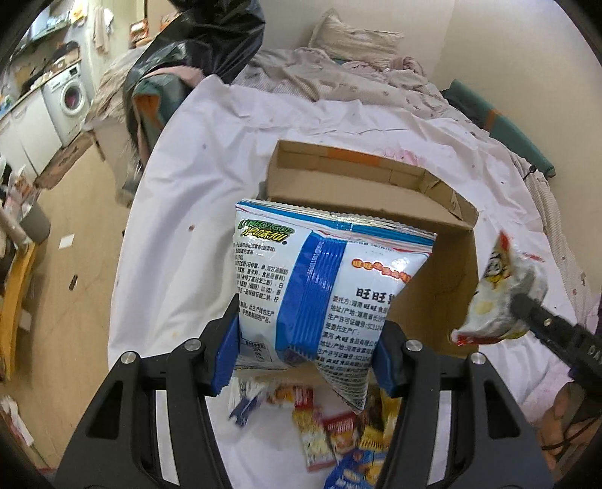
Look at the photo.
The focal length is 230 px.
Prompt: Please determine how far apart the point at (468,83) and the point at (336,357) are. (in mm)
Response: 1852 millimeters

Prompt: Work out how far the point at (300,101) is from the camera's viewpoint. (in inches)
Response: 27.5 inches

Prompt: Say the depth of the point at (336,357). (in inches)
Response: 3.3 inches

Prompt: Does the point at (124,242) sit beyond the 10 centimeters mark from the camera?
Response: yes

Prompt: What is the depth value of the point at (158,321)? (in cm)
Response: 27.0 centimeters

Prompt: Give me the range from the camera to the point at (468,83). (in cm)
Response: 100.1 centimeters

